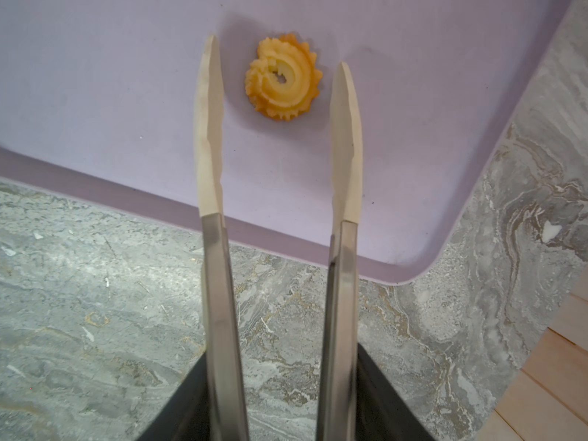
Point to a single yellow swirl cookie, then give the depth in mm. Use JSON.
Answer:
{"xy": [283, 78], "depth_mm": 137}

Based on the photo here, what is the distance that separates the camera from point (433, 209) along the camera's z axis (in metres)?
0.189

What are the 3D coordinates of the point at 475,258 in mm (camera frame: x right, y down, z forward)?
(157, 31, 219)

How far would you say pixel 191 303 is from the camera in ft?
0.575

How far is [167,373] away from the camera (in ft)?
0.620

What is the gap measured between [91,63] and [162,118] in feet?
0.127

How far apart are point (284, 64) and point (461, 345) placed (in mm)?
286

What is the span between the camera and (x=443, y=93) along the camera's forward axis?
0.163 meters

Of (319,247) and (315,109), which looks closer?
(315,109)

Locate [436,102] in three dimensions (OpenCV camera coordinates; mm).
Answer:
(93, -72, 163)

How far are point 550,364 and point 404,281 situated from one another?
29.0cm

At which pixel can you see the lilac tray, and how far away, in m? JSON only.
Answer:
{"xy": [62, 96], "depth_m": 0.122}

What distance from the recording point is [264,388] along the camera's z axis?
0.215m

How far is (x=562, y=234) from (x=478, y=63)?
0.586 ft

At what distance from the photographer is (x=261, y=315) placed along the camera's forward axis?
0.626ft

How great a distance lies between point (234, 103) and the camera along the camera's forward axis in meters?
0.140

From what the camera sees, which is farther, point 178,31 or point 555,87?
point 555,87

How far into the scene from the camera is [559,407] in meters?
0.304

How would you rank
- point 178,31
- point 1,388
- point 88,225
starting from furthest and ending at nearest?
point 1,388 > point 88,225 > point 178,31
